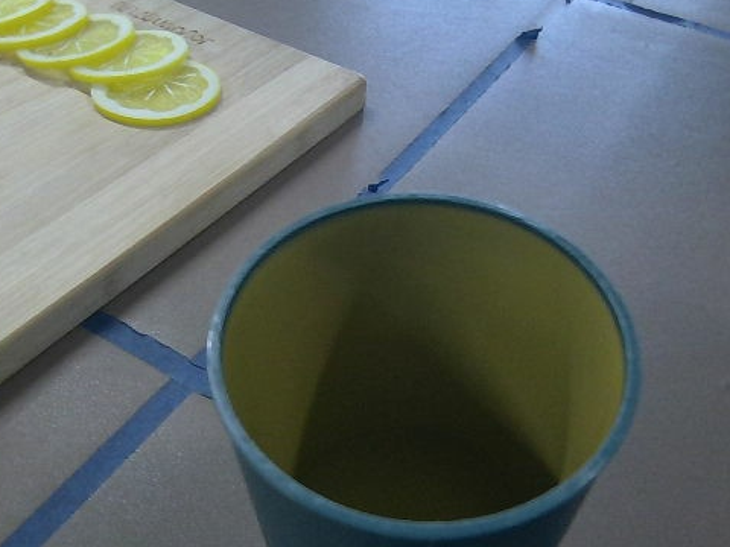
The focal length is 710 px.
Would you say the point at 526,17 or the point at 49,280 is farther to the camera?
the point at 526,17

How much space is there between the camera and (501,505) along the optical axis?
0.685 ft

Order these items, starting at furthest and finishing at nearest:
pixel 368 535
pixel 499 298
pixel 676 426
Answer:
1. pixel 676 426
2. pixel 499 298
3. pixel 368 535

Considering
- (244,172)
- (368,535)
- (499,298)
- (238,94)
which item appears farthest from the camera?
(238,94)

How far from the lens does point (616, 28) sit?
46.0cm

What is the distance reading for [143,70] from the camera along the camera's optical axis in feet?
1.113

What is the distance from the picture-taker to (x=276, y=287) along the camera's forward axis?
160 millimetres

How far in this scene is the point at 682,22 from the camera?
47.6 centimetres

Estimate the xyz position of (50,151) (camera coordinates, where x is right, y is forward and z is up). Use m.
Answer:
(-0.135, 0.307, 0.052)

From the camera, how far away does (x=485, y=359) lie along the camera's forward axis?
188mm

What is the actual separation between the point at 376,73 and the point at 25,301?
0.761 feet

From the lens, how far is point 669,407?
9.84 inches

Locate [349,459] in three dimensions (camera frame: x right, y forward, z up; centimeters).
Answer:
(-0.5, 21.7, -5.8)

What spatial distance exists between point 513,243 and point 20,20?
0.314 m

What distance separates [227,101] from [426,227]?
0.663 ft

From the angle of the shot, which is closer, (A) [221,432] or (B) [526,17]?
(A) [221,432]

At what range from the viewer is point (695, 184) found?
34.6cm

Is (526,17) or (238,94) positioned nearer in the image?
(238,94)

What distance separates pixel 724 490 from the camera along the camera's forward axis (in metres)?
0.228

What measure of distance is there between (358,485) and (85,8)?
32.0 cm

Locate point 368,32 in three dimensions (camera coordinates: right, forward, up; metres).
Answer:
(0.002, 0.433, 0.144)

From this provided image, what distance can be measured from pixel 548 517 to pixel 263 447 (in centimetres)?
8.4

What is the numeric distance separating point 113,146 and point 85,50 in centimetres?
6.8
